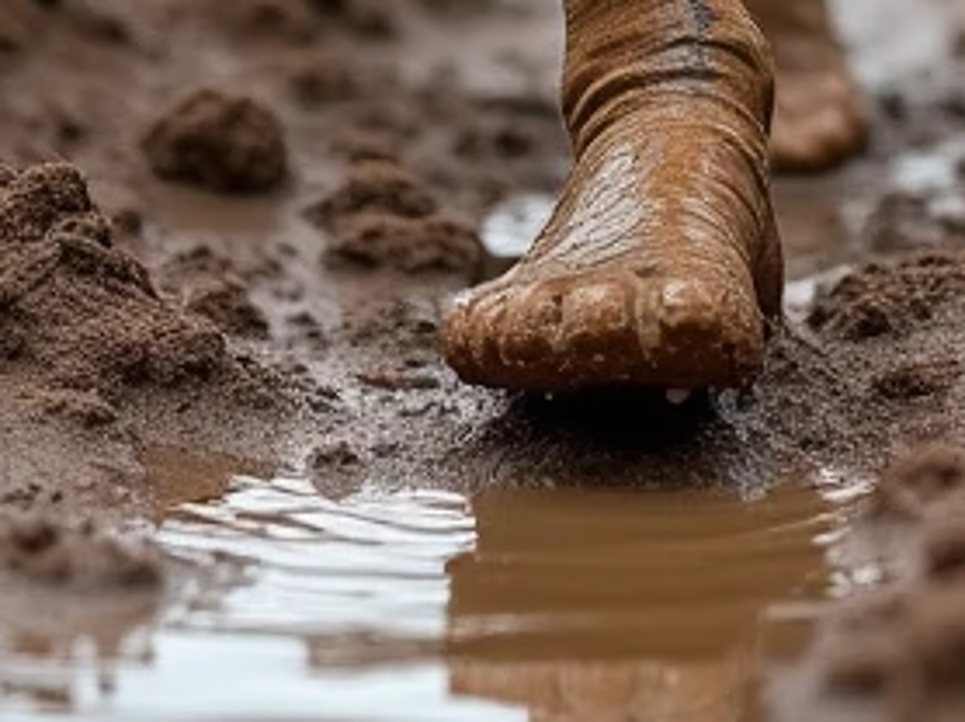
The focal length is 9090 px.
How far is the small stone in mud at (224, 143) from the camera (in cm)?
529.3
